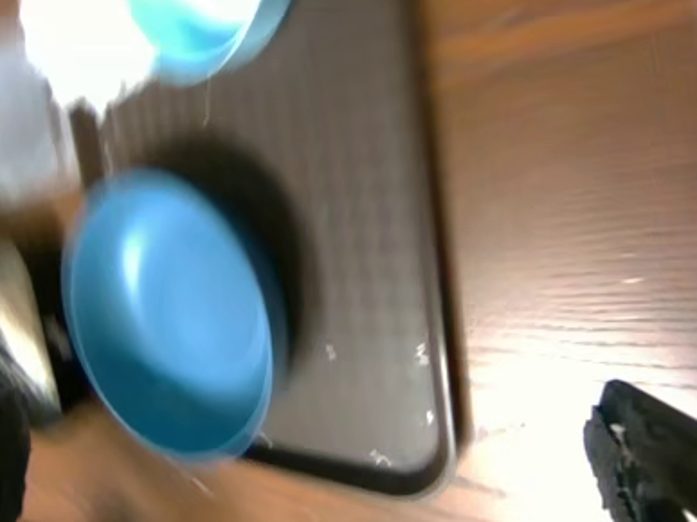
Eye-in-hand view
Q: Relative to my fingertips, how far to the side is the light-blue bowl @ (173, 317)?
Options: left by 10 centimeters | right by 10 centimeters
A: left by 10 centimeters
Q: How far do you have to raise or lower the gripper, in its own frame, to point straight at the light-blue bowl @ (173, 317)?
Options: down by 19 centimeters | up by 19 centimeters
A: down by 19 centimeters
